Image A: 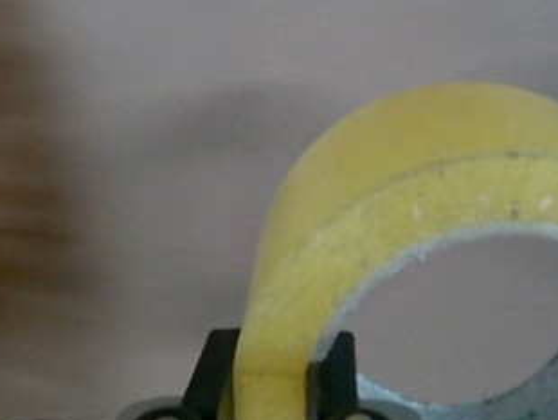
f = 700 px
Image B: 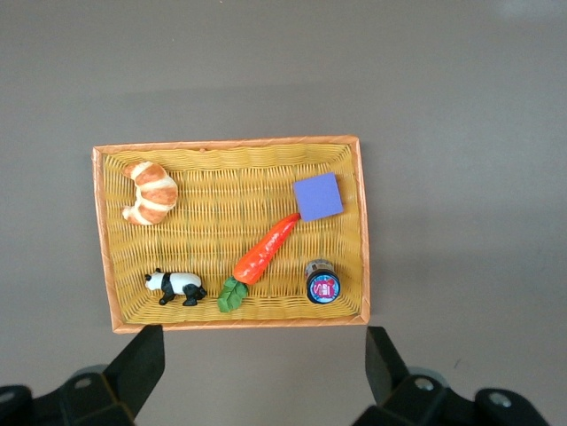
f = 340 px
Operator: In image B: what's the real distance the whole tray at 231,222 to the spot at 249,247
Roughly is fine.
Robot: 5cm.
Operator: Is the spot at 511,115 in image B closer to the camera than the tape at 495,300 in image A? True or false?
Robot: False.
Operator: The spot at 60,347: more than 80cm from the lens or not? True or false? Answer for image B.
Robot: False.
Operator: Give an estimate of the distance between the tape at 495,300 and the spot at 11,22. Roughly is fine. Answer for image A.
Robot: 26cm.
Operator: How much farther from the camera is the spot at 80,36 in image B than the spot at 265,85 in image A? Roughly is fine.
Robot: 24cm.
